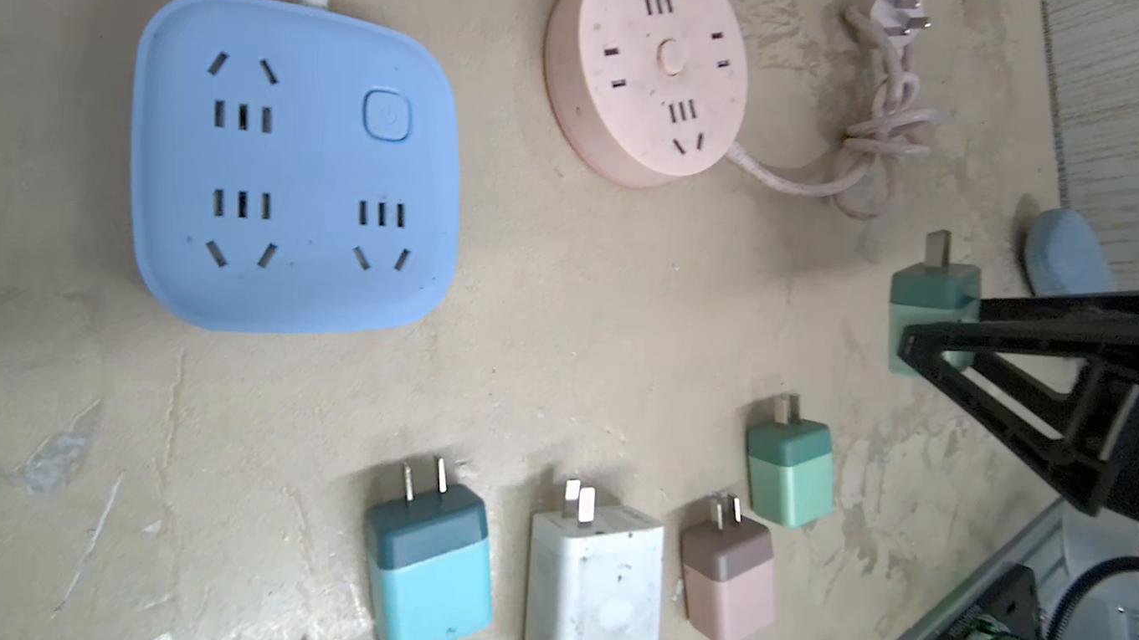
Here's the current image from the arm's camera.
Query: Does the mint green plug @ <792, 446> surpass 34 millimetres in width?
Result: yes
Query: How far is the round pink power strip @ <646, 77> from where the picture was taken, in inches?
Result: approx. 9.8 inches
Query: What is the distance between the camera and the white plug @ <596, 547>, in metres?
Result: approx. 0.230 metres
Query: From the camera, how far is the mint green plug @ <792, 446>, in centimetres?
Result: approx. 29.9 centimetres
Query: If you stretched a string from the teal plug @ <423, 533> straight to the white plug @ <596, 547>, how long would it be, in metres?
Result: approx. 0.073 metres
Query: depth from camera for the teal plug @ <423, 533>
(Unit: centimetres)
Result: approx. 20.2 centimetres
